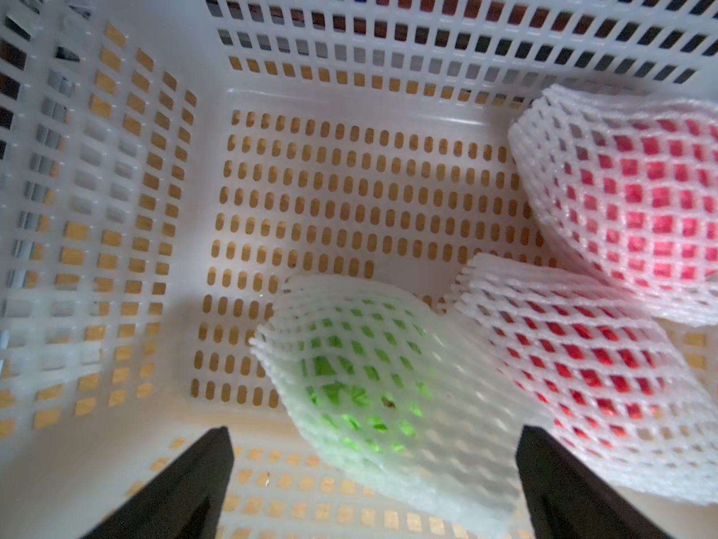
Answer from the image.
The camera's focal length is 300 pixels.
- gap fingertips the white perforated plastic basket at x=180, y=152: 18.0 cm.
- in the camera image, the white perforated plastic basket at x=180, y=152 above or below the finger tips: Above.
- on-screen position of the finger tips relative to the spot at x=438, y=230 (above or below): Below.
